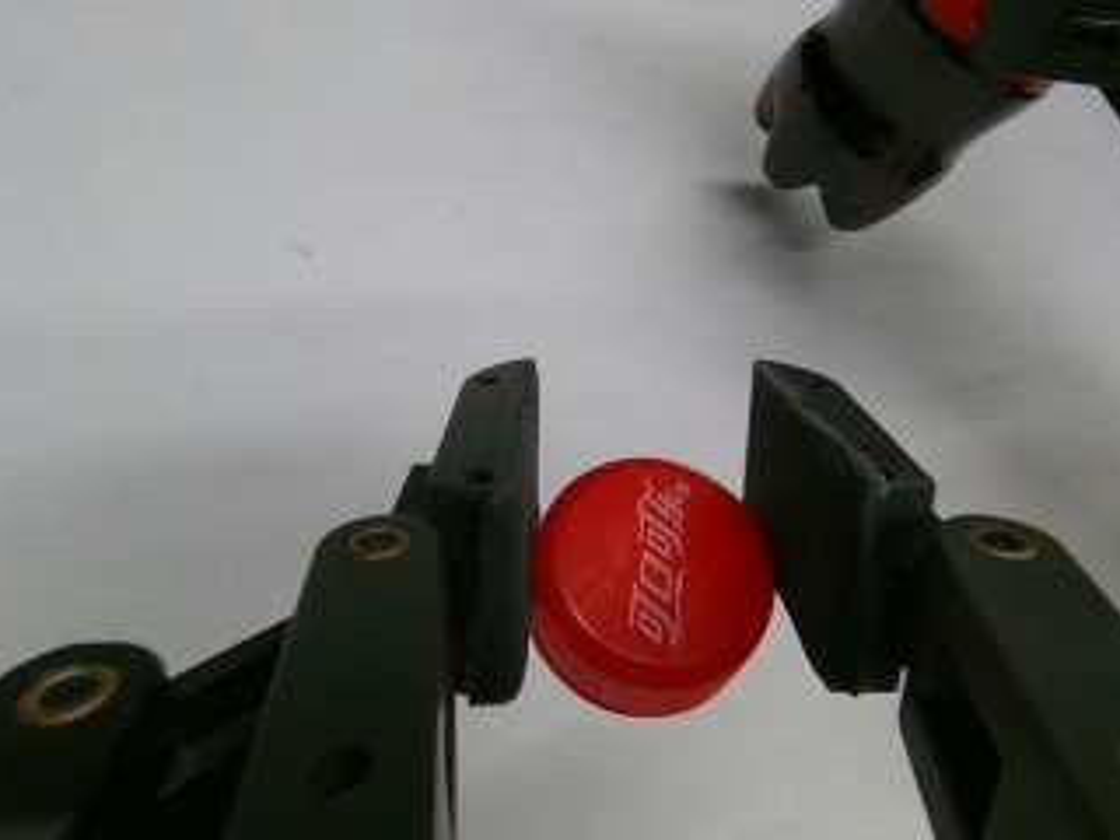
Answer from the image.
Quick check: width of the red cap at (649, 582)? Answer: Around 29 mm, I'd say.
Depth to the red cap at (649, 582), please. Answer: The red cap at (649, 582) sits about 88 mm away.
